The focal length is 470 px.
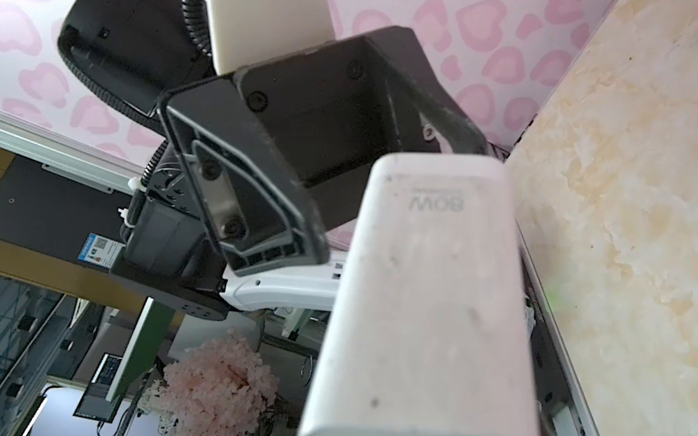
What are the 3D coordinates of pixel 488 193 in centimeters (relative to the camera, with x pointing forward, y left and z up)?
(8.6, -2.7, 0.4)

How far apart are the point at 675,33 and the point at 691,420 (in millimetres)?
332

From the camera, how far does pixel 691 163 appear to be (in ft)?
1.16

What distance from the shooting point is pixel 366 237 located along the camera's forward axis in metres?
0.08

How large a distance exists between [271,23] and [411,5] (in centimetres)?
50.1

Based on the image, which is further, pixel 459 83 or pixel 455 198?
pixel 459 83

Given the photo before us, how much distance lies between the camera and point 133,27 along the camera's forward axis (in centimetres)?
22.6

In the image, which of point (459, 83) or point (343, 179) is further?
point (459, 83)

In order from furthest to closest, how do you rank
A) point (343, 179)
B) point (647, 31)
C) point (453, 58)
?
point (453, 58), point (647, 31), point (343, 179)

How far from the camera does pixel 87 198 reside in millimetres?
894

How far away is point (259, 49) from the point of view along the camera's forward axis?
7.17 inches

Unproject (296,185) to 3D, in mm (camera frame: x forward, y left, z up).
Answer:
(125, 13, 8)

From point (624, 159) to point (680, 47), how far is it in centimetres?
11.6

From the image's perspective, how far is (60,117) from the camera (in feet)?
2.46

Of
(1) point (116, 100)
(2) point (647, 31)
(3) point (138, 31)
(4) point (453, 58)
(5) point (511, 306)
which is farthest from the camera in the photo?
(4) point (453, 58)

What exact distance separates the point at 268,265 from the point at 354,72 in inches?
3.08

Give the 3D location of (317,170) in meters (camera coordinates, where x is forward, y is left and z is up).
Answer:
(0.198, 0.012, 0.019)

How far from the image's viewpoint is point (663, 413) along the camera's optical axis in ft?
1.06

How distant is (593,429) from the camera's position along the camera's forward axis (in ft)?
1.24

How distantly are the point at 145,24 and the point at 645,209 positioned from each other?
40.1 centimetres

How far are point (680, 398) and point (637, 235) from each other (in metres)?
0.13

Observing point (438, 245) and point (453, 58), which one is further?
point (453, 58)

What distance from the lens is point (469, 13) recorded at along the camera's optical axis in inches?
24.39
